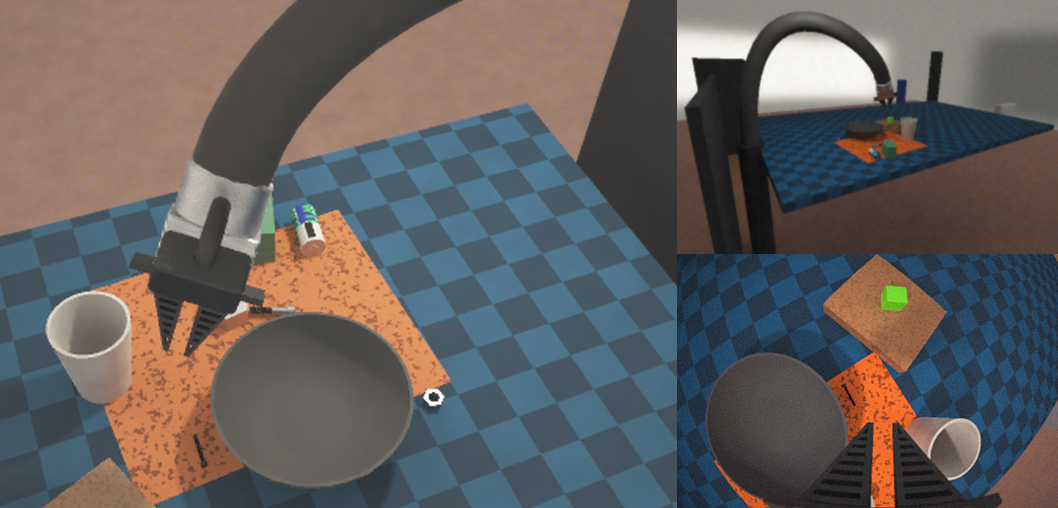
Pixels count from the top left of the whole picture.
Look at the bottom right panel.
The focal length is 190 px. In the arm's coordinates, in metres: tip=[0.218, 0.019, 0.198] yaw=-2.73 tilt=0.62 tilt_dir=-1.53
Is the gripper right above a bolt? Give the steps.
Bolt: pixel (848, 394)
Going straight down, the gripper lands at: (858, 405)
Error right in the image ≈ -0.013 m
Error up in the image ≈ 0.015 m
Image right, in the arm's axes = (cos(yaw), sin(yaw)) = (cos(-2.73), sin(-2.73)) = (-0.916, -0.400)
Image up, in the arm's axes = (-sin(yaw), cos(yaw)) = (0.400, -0.916)
Move = error right × image right + error up × image up = -0.013 × (-0.916, -0.400) + 0.015 × (0.400, -0.916) = (0.018, -0.009) m
Goal = tip + move = (0.218, 0.019) + (0.018, -0.009) = (0.236, 0.010) m
Length of the move = √(0.018² + (-0.009)²) = 0.02012 m
Lined up (within 0.02 m)? 0.02012 ≥ 0.02, so no
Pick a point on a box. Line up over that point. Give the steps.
Box: pixel (881, 325)
Going straight down, the gripper lands at: (858, 405)
Error right in the image ≈ 0.022 m
Error up in the image ≈ 0.098 m
Image right, in the arm's axes = (cos(yaw), sin(yaw)) = (cos(-2.73), sin(-2.73)) = (-0.916, -0.400)
Image up, in the arm's axes = (-sin(yaw), cos(yaw)) = (0.400, -0.916)
Move = error right × image right + error up × image up = 0.022 × (-0.916, -0.400) + 0.098 × (0.400, -0.916) = (0.019, -0.099) m
Goal = tip + move = (0.218, 0.019) + (0.019, -0.099) = (0.237, -0.080) m
Length of the move = √(0.019² + (-0.099)²) = 0.101 m
Lined up before the move (within 0.02 m)? 0.101 ≥ 0.02, so no
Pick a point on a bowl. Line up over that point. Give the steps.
Bowl: pixel (773, 425)
Going straight down, the gripper lands at: (858, 405)
Error right in the image ≈ -0.110 m
Error up in the image ≈ -0.027 m
Image right, in the arm's axes = (cos(yaw), sin(yaw)) = (cos(-2.73), sin(-2.73)) = (-0.916, -0.400)
Image up, in the arm's axes = (-sin(yaw), cos(yaw)) = (0.400, -0.916)
Move = error right × image right + error up × image up = -0.110 × (-0.916, -0.400) + (-0.027) × (0.400, -0.916) = (0.090, 0.069) m
Goal = tip + move = (0.218, 0.019) + (0.090, 0.069) = (0.308, 0.088) m
Length of the move = √(0.090² + 0.069²) = 0.113 m
Lined up before the move (within 0.02 m)? 0.113 ≥ 0.02, so no
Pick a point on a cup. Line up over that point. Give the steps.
Cup: pixel (949, 444)
Going straight down, the gripper lands at: (858, 405)
Error right in the image ≈ 0.112 m
Error up in the image ≈ -0.052 m
Image right, in the arm's axes = (cos(yaw), sin(yaw)) = (cos(-2.73), sin(-2.73)) = (-0.916, -0.400)
Image up, in the arm's axes = (-sin(yaw), cos(yaw)) = (0.400, -0.916)
Move = error right × image right + error up × image up = 0.112 × (-0.916, -0.400) + (-0.052) × (0.400, -0.916) = (-0.123, 0.003) m
Goal = tip + move = (0.218, 0.019) + (-0.123, 0.003) = (0.095, 0.022) m
Length of the move = √((-0.123)² + 0.003²) = 0.123 m
Lined up before the move (within 0.02 m)? 0.123 ≥ 0.02, so no
